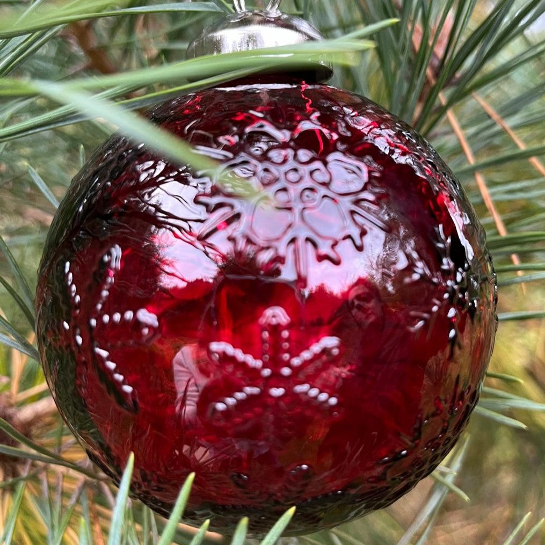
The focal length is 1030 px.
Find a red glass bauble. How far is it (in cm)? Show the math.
Pixel: (268, 307)
Endpoints: (40, 337), (494, 282)
Apparent span = √((494 − 40)² + (337 − 282)²) = 457 px
Physical span ≈ 8.0 cm
Distance from the camera = focal length × physical span / apparent span = 1030 × 8.0 / 457 = 18.0 cm
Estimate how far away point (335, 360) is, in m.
0.174
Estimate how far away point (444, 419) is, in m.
0.191
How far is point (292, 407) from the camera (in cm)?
17.5
